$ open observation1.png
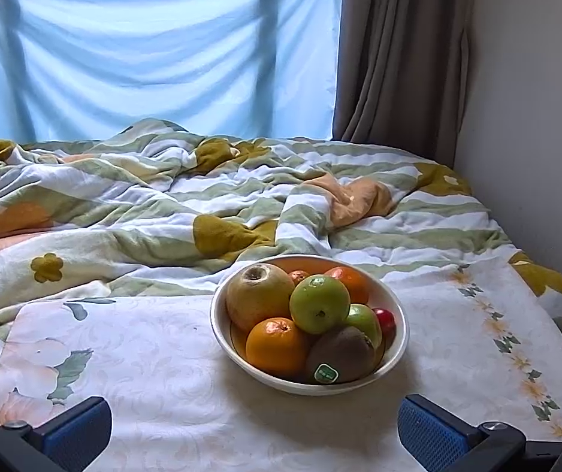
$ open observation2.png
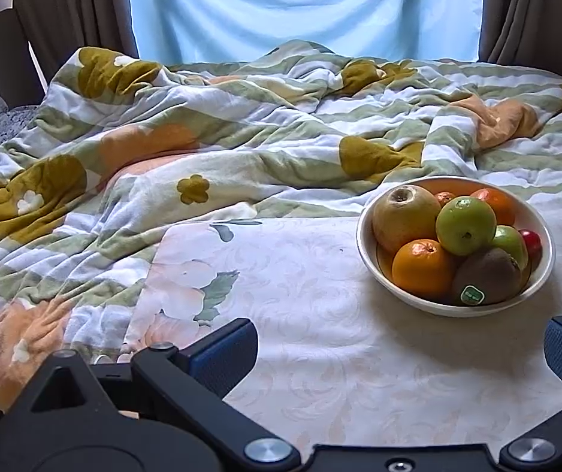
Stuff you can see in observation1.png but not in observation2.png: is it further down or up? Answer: up
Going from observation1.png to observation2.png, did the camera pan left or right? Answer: left
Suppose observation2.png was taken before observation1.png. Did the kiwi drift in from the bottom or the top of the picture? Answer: the top
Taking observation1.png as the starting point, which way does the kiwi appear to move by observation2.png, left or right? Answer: right
